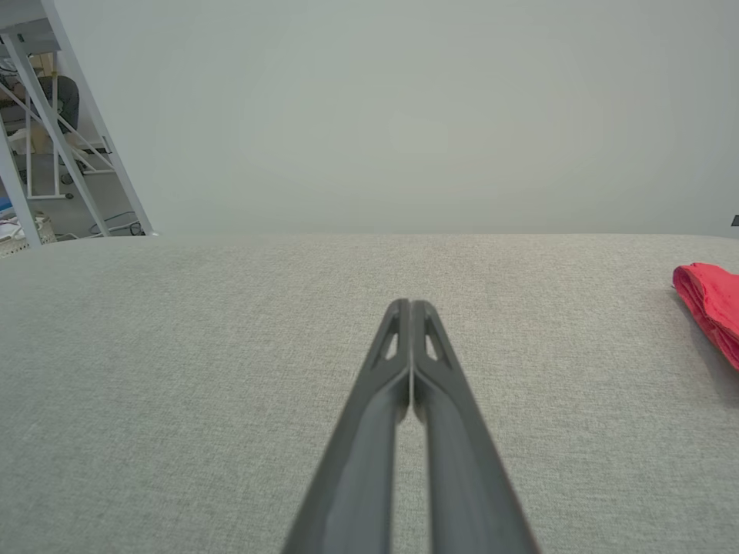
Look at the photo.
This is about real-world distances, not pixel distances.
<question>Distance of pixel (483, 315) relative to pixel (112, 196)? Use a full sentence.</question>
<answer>A straight line from pixel (112, 196) to pixel (483, 315) would be 236.7 centimeters long.</answer>
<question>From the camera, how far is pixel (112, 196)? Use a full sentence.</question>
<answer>Pixel (112, 196) appears at a camera distance of 209.9 centimeters.</answer>
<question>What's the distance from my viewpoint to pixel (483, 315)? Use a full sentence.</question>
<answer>Relative to the camera, pixel (483, 315) sits at a depth of 30.9 centimeters.</answer>
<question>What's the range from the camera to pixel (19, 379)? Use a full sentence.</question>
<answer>The camera is separated from pixel (19, 379) by 31.6 centimeters.</answer>
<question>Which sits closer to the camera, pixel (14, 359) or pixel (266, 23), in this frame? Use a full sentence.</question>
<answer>The nearer to the camera, of pixel (14, 359) and pixel (266, 23), is pixel (14, 359).</answer>
